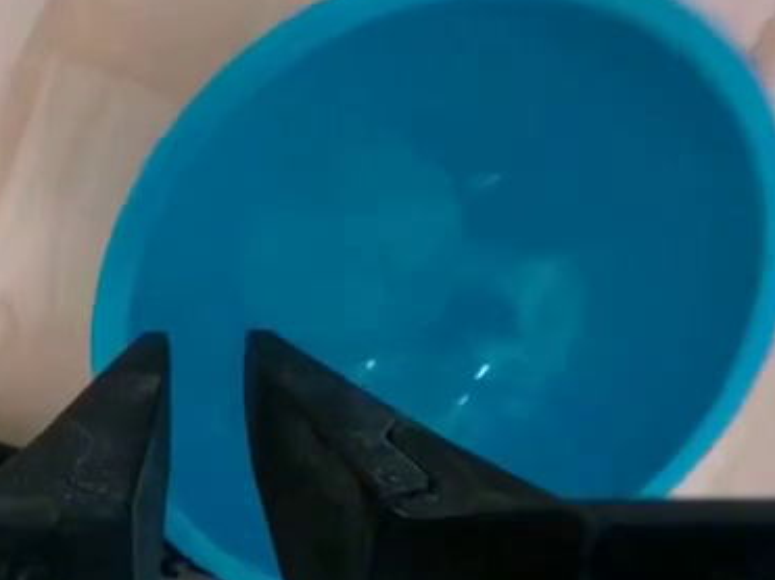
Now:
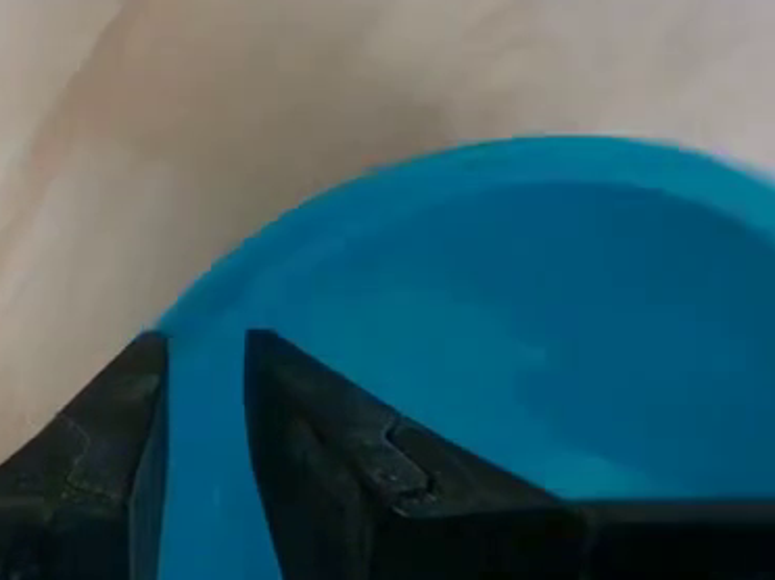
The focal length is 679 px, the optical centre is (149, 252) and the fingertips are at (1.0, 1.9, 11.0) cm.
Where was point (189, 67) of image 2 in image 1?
[125, 18]
